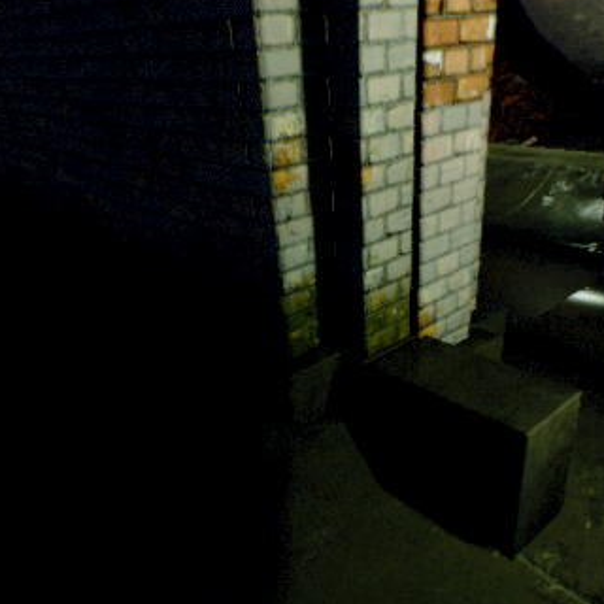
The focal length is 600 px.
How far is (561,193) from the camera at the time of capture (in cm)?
603

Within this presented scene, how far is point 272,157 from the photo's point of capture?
6.90 ft

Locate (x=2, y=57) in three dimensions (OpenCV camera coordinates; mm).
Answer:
(-1704, -1378, 3698)

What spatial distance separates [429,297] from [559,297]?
8.10ft

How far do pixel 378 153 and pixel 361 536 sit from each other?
1335 mm

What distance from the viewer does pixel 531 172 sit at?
6.44 metres

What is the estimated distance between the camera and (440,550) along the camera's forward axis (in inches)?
81.5

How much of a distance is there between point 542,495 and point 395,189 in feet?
4.00

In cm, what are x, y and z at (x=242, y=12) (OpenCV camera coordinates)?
(-18, -88, 198)

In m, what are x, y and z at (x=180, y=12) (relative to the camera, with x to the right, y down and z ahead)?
(-0.41, -0.99, 2.23)

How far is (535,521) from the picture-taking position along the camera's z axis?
2091 millimetres

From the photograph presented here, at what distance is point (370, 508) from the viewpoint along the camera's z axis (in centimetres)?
215

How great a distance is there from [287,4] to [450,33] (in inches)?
22.4

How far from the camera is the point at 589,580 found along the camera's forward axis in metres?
1.96

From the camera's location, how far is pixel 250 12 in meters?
1.95

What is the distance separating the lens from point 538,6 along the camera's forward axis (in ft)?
36.7

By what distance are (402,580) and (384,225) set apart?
1254 mm

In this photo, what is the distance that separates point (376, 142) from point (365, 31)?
34cm
